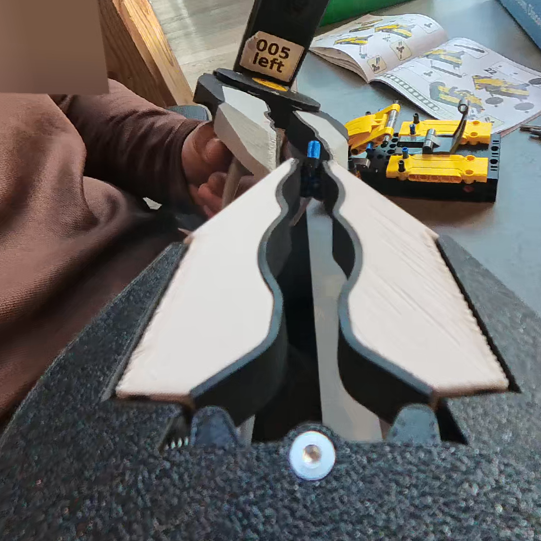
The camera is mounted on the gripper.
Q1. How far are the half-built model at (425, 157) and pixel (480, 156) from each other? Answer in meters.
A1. 0.042m

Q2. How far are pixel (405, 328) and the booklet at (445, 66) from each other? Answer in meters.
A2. 0.432m

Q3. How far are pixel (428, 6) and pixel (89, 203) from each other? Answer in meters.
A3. 0.556m

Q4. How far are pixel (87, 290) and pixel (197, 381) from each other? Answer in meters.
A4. 0.237m

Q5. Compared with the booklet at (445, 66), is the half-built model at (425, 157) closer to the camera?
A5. yes

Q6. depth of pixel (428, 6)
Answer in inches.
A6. 20.5in

